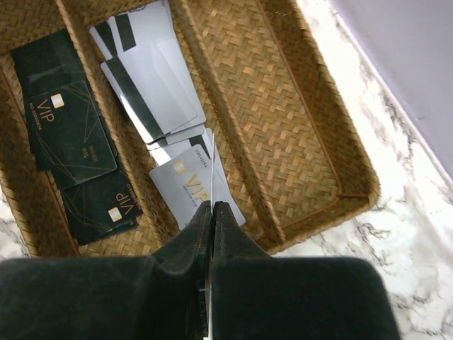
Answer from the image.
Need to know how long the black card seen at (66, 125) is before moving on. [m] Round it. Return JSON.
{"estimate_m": 0.09}

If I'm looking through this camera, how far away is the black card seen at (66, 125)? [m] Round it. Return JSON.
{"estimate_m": 0.24}

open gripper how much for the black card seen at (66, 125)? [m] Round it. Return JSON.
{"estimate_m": 0.05}

